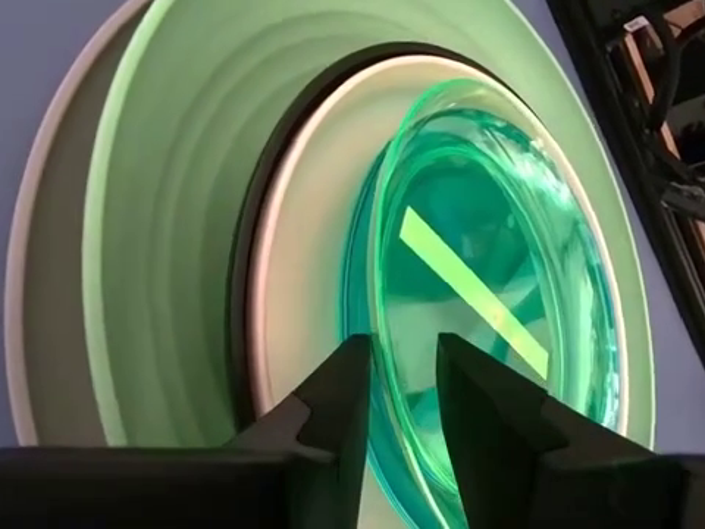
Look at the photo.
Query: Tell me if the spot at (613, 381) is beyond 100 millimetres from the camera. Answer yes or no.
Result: yes
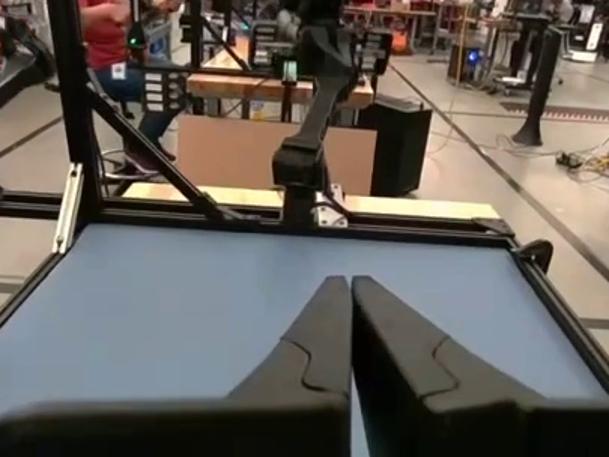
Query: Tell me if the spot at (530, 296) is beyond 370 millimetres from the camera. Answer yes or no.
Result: yes
